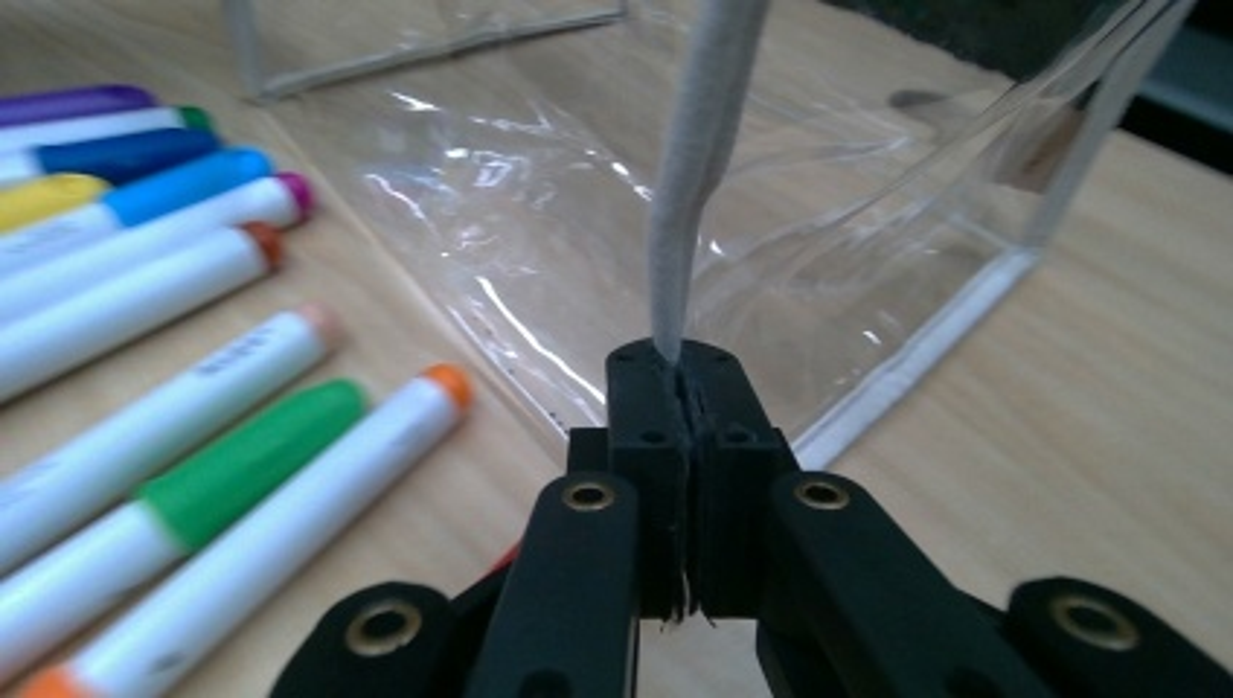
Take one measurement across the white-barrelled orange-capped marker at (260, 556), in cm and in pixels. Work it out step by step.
True size ≈ 1.5 cm
Edge pixels: (236, 525), (281, 582)
Size in the image = √((281 - 236)² + (582 - 525)²) = 73 px
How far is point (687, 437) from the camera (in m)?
0.083
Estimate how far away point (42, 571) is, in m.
0.116
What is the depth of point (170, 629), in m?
0.115
